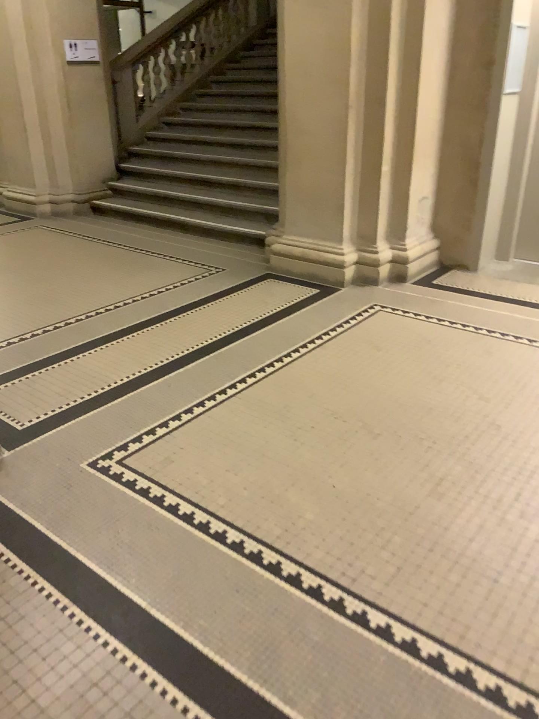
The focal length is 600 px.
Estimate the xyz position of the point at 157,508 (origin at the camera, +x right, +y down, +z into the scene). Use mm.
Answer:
(-414, 584, 2229)

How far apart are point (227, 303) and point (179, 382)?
1.19 meters

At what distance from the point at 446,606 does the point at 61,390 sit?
2.12 m

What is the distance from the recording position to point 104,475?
241 cm

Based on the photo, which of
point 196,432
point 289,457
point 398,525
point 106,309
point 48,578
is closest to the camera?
point 48,578

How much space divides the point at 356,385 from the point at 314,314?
100 cm

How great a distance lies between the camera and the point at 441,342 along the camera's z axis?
3.55 meters

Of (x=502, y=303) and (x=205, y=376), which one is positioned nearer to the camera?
(x=205, y=376)

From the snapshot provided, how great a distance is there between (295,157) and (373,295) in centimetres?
121

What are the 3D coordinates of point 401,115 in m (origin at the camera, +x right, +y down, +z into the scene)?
(0.94, -1.66, 4.20)

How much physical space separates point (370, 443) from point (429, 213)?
8.51 ft

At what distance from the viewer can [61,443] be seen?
8.57 feet

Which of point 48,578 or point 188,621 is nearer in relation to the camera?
point 188,621

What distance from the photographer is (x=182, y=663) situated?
162 centimetres

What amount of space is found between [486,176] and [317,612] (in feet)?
12.5

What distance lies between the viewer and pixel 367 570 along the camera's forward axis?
6.31 ft

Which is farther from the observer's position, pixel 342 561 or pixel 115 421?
pixel 115 421

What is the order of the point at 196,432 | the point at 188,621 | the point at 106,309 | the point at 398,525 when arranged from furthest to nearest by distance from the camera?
the point at 106,309 → the point at 196,432 → the point at 398,525 → the point at 188,621

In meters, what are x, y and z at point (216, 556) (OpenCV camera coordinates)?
(-0.17, 0.68, 2.00)

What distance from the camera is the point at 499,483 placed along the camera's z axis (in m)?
2.33

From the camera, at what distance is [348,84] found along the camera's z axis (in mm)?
4020

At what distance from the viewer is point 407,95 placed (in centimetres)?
418

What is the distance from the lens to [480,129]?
442 centimetres
